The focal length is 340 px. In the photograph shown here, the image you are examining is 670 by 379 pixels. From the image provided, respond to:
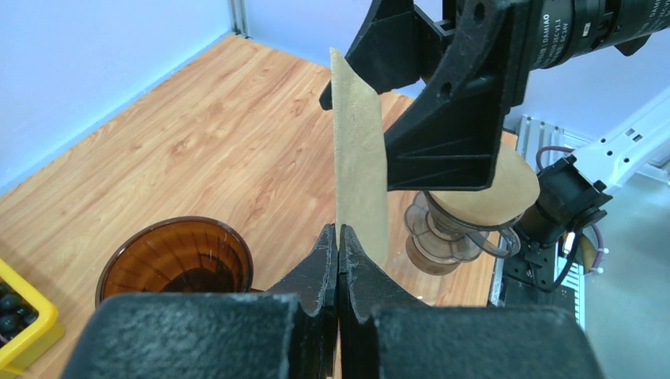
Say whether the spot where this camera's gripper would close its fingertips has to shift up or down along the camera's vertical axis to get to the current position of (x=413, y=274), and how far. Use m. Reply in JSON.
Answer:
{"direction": "down", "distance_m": 0.101}

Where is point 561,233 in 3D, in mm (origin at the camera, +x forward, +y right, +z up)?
(500, 325, -60)

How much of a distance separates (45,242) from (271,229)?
307mm

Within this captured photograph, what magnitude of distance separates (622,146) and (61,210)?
75.7cm

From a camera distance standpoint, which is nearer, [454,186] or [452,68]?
[452,68]

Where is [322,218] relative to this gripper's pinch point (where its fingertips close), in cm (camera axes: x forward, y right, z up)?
(38.7, -2.7, -2.3)

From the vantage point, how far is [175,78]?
0.708 m

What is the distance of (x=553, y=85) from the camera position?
689mm

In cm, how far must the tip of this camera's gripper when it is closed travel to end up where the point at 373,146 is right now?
4.4

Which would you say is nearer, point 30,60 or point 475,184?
point 475,184

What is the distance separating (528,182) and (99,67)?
687mm

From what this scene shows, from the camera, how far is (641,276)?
526 mm

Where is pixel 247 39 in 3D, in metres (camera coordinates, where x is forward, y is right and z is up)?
(0.822, -0.226, 0.369)

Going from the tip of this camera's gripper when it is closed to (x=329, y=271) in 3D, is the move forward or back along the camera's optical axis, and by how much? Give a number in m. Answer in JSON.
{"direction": "back", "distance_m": 0.056}

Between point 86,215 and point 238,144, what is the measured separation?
0.253m

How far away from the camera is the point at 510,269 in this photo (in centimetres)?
50.3

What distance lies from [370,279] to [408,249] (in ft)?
1.064

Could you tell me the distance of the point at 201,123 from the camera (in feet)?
2.086

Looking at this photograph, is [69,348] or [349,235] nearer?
[349,235]

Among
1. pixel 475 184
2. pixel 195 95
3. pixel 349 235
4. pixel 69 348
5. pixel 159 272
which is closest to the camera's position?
pixel 349 235

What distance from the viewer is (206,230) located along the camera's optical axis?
0.911ft

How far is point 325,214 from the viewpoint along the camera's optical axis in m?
0.542

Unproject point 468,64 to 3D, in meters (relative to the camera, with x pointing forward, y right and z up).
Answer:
(0.136, 0.051, 0.051)

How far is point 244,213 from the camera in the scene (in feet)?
1.726

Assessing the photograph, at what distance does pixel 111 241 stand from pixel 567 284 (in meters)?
0.664

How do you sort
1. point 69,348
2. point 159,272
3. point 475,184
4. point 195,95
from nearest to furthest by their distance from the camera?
point 475,184
point 159,272
point 69,348
point 195,95

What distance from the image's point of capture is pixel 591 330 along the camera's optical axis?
1.523ft
